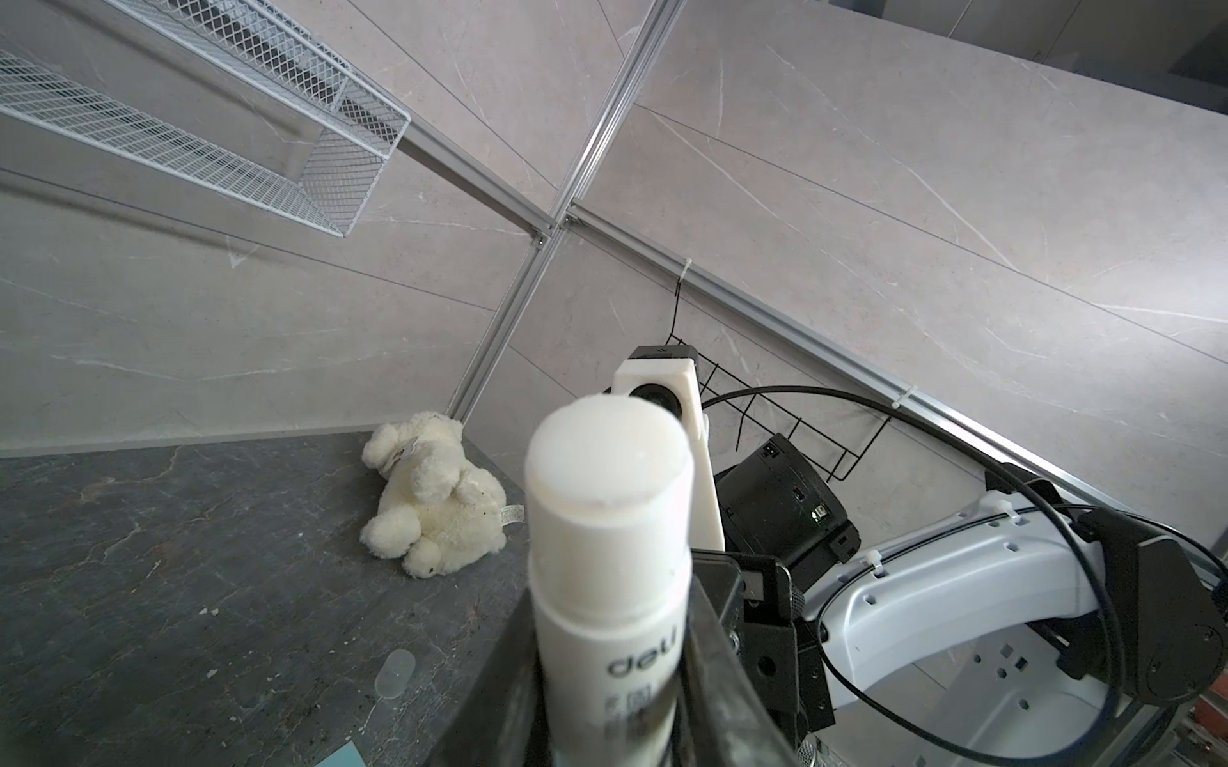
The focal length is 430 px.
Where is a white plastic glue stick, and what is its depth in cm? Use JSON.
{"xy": [637, 565], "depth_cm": 5.1}
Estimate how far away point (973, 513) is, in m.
0.29
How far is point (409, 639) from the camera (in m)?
0.43
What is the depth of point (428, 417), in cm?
61.3
